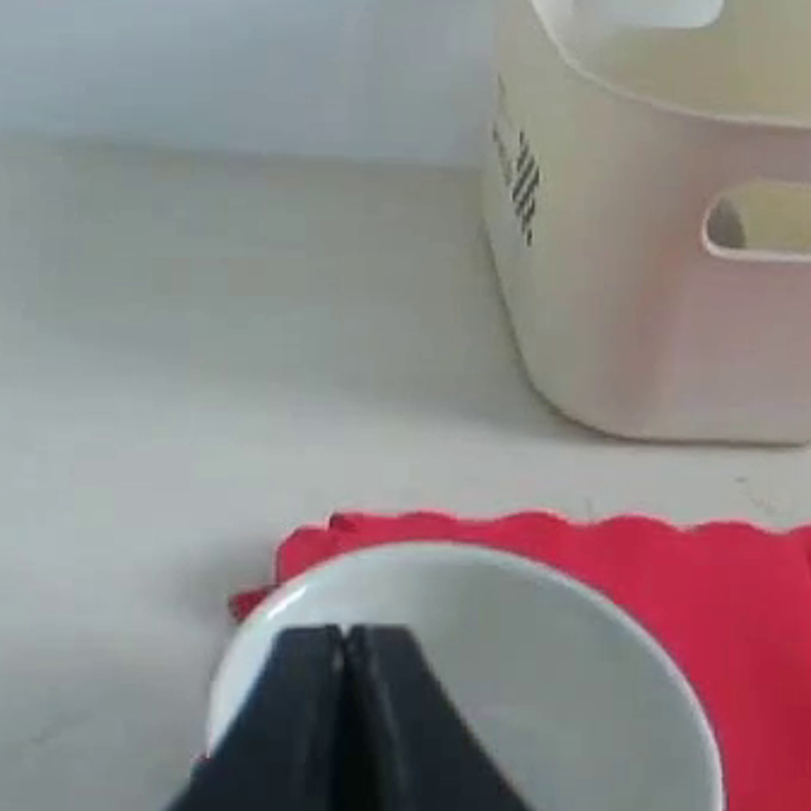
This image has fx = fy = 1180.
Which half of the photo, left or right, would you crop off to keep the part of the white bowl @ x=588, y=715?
Left.
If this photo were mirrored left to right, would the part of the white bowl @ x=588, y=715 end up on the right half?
No.
